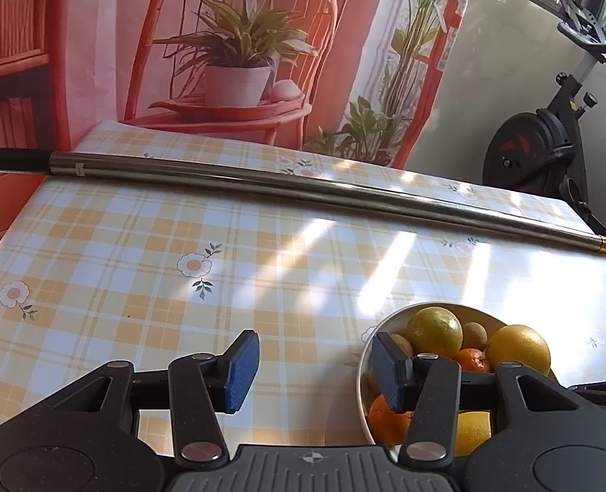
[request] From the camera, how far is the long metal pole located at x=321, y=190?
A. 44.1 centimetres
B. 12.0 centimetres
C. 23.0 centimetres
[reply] A.
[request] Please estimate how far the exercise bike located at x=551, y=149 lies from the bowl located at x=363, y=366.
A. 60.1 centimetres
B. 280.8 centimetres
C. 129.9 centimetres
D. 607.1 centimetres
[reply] C.
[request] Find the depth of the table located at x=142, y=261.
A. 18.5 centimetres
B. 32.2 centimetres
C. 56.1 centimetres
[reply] B.
